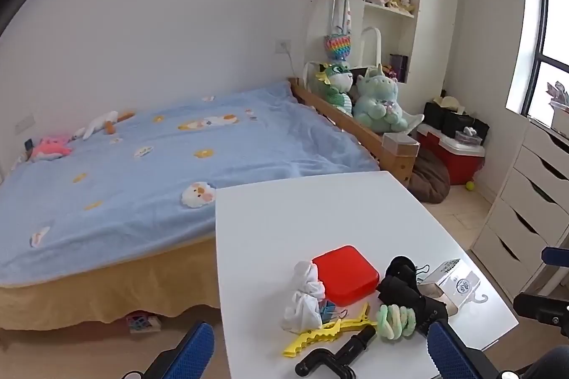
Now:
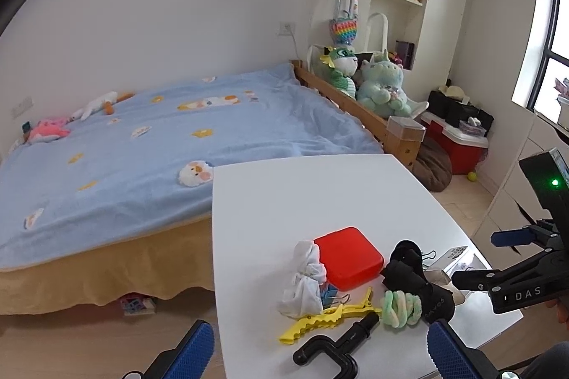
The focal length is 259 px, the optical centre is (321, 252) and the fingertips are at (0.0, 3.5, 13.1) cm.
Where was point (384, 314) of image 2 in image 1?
[380, 327]
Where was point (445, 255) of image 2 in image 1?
[439, 269]
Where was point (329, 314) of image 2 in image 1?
[328, 328]
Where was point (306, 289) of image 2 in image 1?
[306, 305]
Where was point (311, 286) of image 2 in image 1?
[311, 303]
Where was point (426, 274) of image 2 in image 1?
[420, 288]
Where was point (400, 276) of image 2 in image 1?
[395, 291]
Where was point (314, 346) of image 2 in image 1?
[315, 359]
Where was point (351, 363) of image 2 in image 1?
[350, 374]
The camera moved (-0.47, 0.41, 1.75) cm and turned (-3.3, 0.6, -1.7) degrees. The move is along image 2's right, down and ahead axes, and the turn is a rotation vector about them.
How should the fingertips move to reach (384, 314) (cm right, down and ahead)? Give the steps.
Same point in image 1: (380, 327)
Lens distortion: small
Corrected for the turn = (380, 327) rotated by (3.3, -0.6, 1.7) degrees = (374, 313)
Parallax in x = 374 − 384 = -10 px
Pixels from centre = 374 − 321 = 53 px
Depth = (focal length × move right − pixels from centre × move ahead) ÷ parallax = (259 × (-0.47) − 53 × 1.75) ÷ (-10) = (-121.73 − 92.75) ÷ (-10) = -214.48 ÷ (-10) = 21.4 cm
Right of the camera ≈ 5.5 cm
Down from the camera ≈ 5.4 cm
Offset = (right, down, depth) − fingertips = (5.5, 5.4, 21.4) − (0.0, 3.5, 13.1) = (5.5, 1.9, 8.3) cm
Between the fingers? no
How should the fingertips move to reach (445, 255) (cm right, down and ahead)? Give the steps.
Same point in image 1: (439, 269)
Lens distortion: too large to triangulate
Depth ≈ 27.6 cm
Right of the camera ≈ 14.4 cm
Down from the camera ≈ 0.3 cm
Offset = (right, down, depth) − fingertips = (14.4, 0.3, 27.6) − (0.0, 3.5, 13.1) = (14.4, -3.2, 14.5) cm
Between the fingers? no
